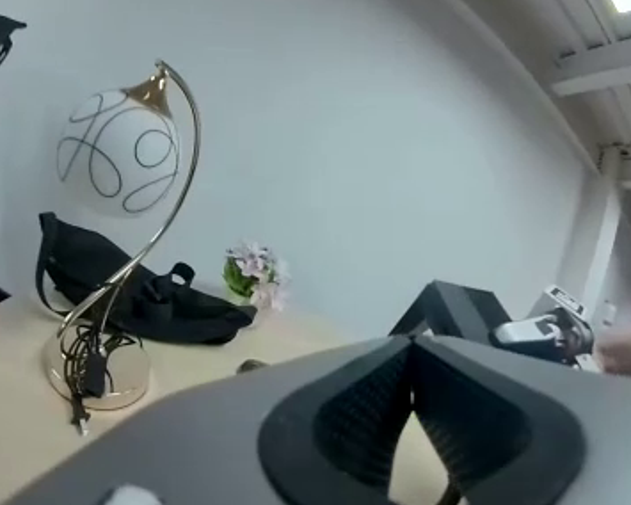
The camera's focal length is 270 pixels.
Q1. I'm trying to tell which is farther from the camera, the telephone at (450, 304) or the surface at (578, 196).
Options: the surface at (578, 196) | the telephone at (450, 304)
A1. the surface at (578, 196)

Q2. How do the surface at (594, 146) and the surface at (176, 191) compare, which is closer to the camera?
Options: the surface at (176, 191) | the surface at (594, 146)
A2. the surface at (176, 191)

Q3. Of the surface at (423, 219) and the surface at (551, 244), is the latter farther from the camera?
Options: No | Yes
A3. Yes

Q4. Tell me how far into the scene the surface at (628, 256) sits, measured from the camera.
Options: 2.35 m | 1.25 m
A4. 2.35 m

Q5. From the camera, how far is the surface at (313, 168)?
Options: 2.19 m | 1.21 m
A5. 1.21 m

